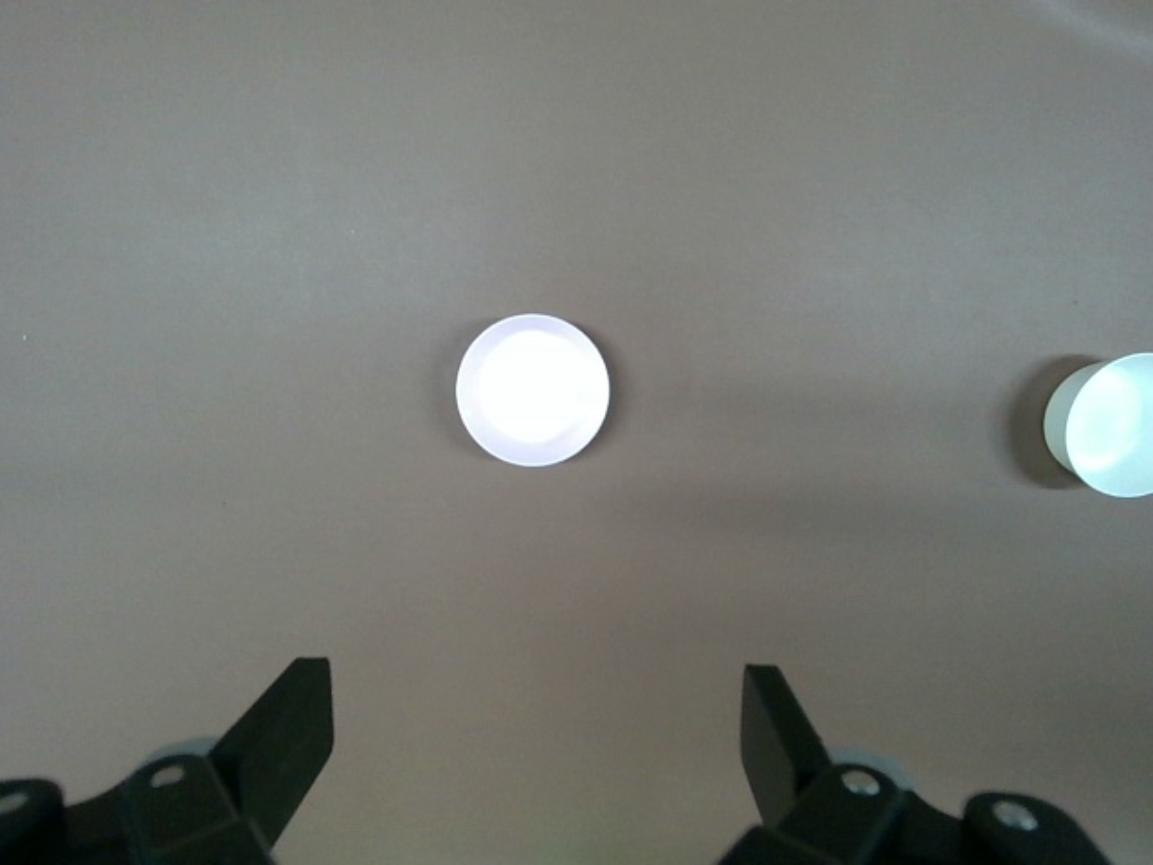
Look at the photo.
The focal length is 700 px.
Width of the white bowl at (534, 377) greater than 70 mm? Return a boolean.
True

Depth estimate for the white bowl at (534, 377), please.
The white bowl at (534, 377) sits about 23 in away.

